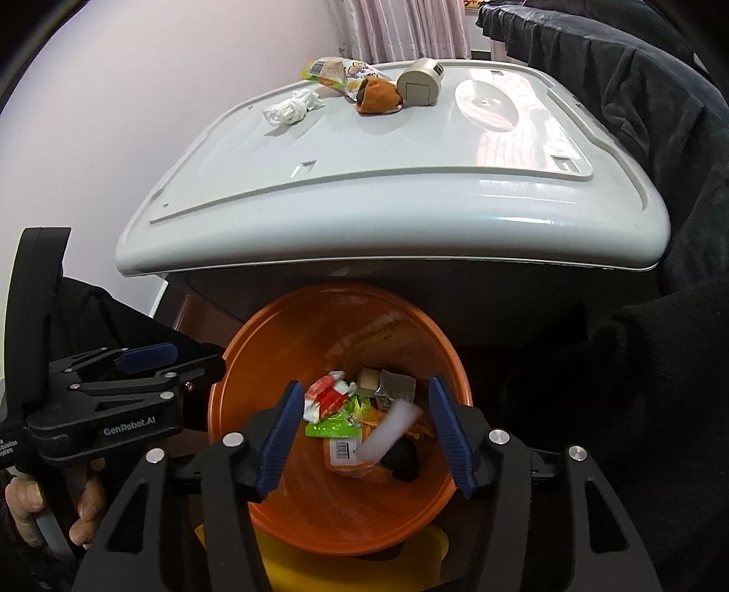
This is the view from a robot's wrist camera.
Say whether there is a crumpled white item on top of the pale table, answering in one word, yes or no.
Yes
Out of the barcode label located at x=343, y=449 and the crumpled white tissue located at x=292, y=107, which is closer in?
the crumpled white tissue
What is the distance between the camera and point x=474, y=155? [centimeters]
approximately 18.3 centimetres
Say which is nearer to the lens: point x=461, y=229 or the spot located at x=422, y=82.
point x=461, y=229
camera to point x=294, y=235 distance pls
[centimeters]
approximately 18.4 centimetres
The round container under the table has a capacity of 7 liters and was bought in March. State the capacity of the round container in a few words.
7 liters
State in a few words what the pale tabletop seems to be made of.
Glossy plastic
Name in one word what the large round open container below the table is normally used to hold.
Trash
